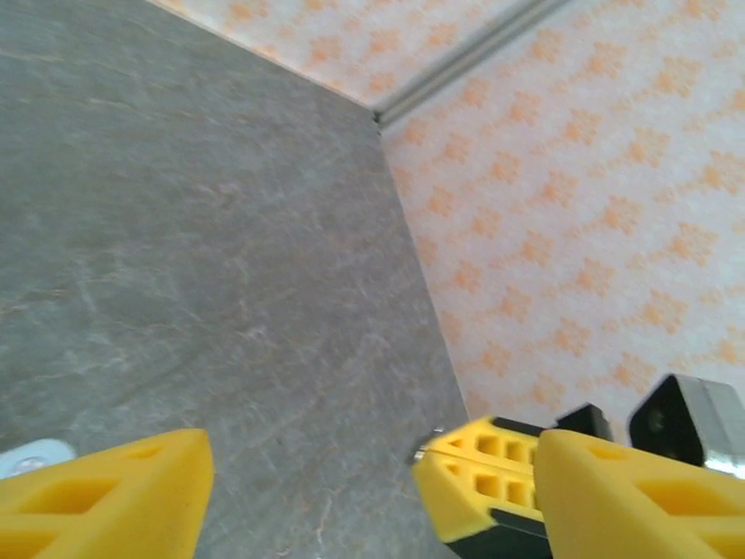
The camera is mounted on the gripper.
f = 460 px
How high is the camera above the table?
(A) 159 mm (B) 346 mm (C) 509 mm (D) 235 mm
(B)
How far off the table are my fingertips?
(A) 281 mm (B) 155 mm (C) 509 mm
(A)
